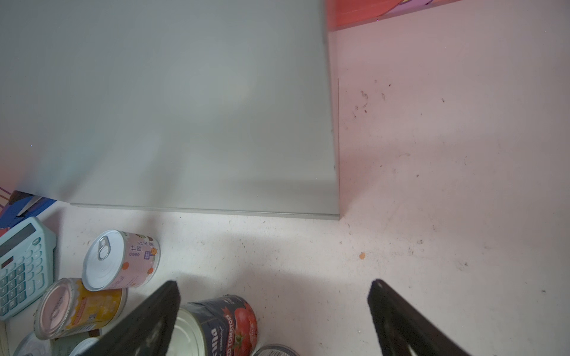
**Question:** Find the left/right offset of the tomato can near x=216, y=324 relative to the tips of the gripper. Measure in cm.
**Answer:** 4.9 cm to the left, approximately.

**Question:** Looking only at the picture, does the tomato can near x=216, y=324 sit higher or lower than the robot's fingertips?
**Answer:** The tomato can near x=216, y=324 is lower in the picture.

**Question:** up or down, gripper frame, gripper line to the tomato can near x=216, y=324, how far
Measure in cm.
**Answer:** About 10.2 cm down.

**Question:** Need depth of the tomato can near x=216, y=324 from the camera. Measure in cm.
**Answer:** Roughly 17.8 cm from the viewpoint.

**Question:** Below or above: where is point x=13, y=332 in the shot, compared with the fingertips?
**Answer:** Point x=13, y=332 appears below the fingertips in the shot.

